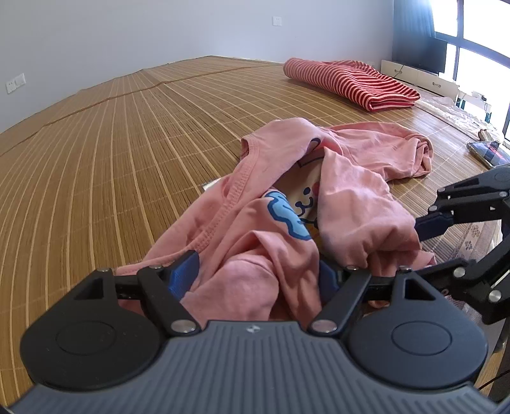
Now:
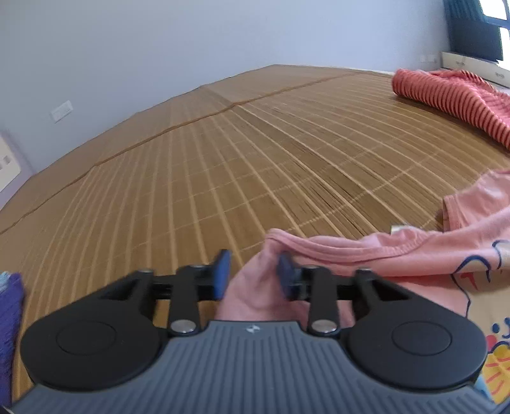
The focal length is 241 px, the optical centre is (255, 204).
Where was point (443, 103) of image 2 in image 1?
[320, 80]
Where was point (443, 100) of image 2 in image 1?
[319, 78]
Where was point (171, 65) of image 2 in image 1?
[118, 48]
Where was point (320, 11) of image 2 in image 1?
[264, 11]
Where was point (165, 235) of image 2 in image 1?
[94, 151]
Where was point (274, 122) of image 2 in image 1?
[184, 93]
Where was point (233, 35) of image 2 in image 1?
[178, 25]
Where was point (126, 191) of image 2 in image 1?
[70, 136]
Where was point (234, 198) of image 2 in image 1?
[140, 130]
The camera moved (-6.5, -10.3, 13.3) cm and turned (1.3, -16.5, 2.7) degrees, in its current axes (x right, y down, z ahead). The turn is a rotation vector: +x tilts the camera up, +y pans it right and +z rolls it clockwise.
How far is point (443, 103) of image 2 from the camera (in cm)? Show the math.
Same point in image 1: (320, 80)
Lens distortion: too large to triangulate
Depth by eye ≈ 29.1 cm
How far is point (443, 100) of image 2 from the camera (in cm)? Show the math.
Same point in image 1: (319, 78)
Lens distortion: too large to triangulate
Depth by eye ≈ 28.9 cm
